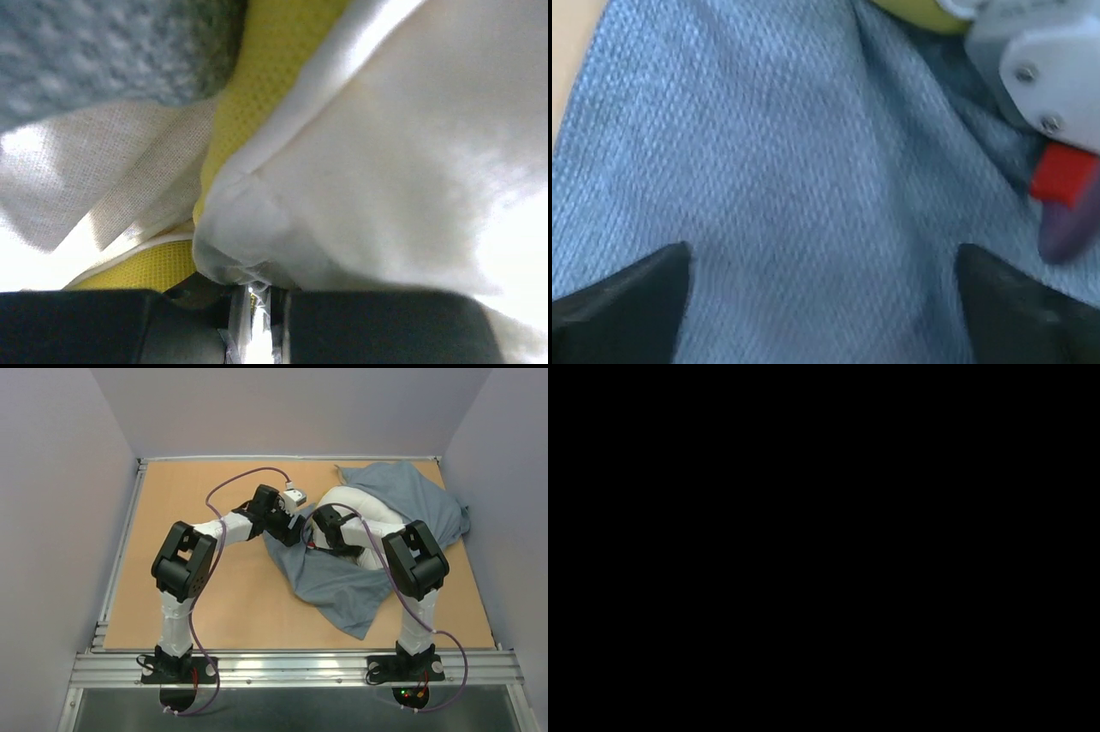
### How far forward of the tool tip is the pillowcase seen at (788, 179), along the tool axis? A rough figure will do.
1 inch

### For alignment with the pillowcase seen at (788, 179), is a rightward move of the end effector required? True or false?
false

